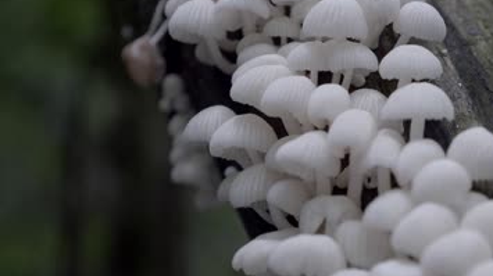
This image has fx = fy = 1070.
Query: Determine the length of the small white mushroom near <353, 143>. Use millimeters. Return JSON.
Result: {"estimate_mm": 19}
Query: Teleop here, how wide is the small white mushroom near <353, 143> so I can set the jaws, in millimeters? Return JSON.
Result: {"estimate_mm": 8}
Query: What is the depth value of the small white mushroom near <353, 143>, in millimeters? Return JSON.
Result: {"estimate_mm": 225}
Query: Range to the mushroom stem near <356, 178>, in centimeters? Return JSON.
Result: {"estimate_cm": 23}
